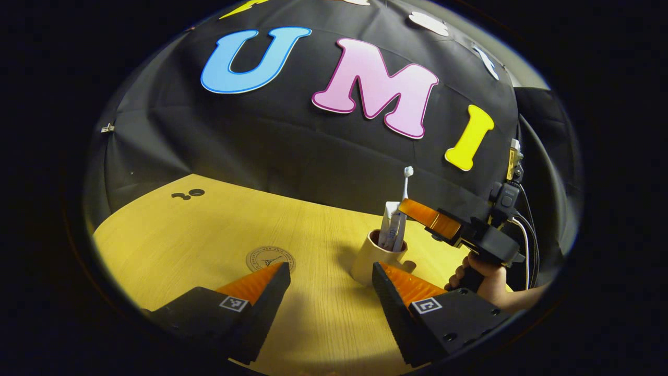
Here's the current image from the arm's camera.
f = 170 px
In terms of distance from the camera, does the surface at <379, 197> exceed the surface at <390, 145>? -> yes
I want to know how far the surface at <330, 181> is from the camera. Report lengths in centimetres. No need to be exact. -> approximately 53 cm
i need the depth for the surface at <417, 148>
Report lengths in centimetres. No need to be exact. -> approximately 47 cm
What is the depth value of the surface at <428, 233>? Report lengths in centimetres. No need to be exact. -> approximately 53 cm
